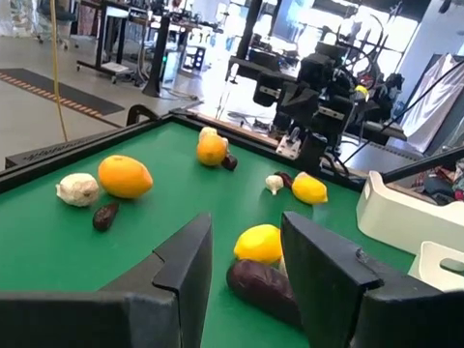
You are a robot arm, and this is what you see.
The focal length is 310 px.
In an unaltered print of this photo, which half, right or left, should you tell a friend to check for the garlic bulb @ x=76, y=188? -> Left
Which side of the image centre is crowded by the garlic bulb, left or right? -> Left
